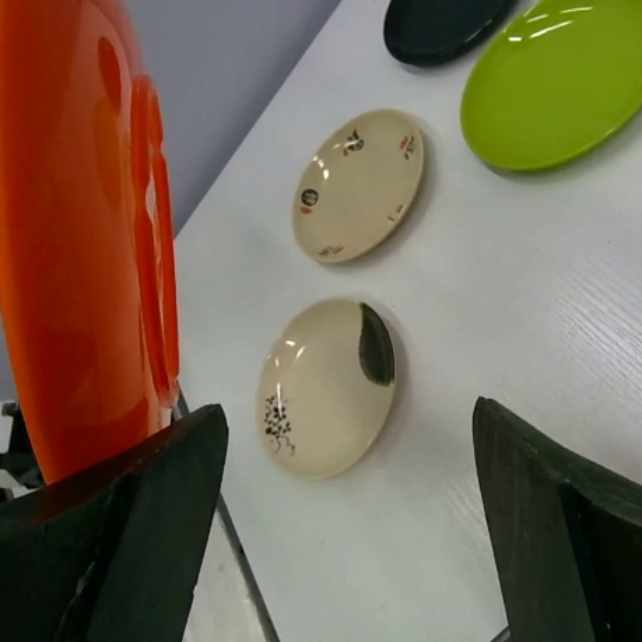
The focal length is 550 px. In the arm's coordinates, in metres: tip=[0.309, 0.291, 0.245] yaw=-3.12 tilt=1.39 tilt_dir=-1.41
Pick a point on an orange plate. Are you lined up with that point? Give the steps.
Orange plate: at (79, 199)
Where the gripper would land if lowered straight down: (349, 410)
Gap right in the picture ≈ 0.002 m
Gap up in the picture ≈ 0.017 m
Picture right, in the arm's axes = (cos(yaw), sin(yaw)) = (cos(-3.12), sin(-3.12)) = (-1.000, -0.022)
Picture up, in the arm's axes = (-sin(yaw), cos(yaw)) = (0.022, -1.000)
Move = gap right × picture right + gap up × picture up = 0.002 × (-1.000, -0.022) + 0.017 × (0.022, -1.000) = (-0.002, -0.017) m
Goal = tip + move = (0.309, 0.291) + (-0.002, -0.017) = (0.307, 0.274) m
Distance to move = √((-0.002)² + (-0.017)²) = 0.017 m
Lined up (within 0.02 m)? 0.017 < 0.02, so yes
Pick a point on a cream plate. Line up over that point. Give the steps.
Cream plate: at (327, 376)
Where the gripper would land if lowered straight down: (349, 410)
Gap right in the picture ≈ -0.196 m
Gap up in the picture ≈ 0.131 m
Picture right, in the arm's axes = (cos(yaw), sin(yaw)) = (cos(-3.12), sin(-3.12)) = (-1.000, -0.022)
Picture up, in the arm's axes = (-sin(yaw), cos(yaw)) = (0.022, -1.000)
Move = gap right × picture right + gap up × picture up = -0.196 × (-1.000, -0.022) + 0.131 × (0.022, -1.000) = (0.199, -0.127) m
Goal = tip + move = (0.309, 0.291) + (0.199, -0.127) = (0.508, 0.164) m
Distance to move = √(0.199² + (-0.127)²) = 0.236 m
Lined up already (within 0.02 m)? 0.236 ≥ 0.02, so no
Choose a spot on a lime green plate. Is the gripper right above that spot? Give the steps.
Lime green plate: at (572, 69)
Where the gripper would land if lowered straight down: (349, 410)
Gap right in the picture ≈ 0.048 m
Gap up in the picture ≈ 0.299 m
Picture right, in the arm's axes = (cos(yaw), sin(yaw)) = (cos(-3.12), sin(-3.12)) = (-1.000, -0.022)
Picture up, in the arm's axes = (-sin(yaw), cos(yaw)) = (0.022, -1.000)
Move = gap right × picture right + gap up × picture up = 0.048 × (-1.000, -0.022) + 0.299 × (0.022, -1.000) = (-0.041, -0.300) m
Goal = tip + move = (0.309, 0.291) + (-0.041, -0.300) = (0.268, -0.009) m
Distance to move = √((-0.041)² + (-0.300)²) = 0.303 m
Lined up (within 0.02 m)? 0.303 ≥ 0.02, so no
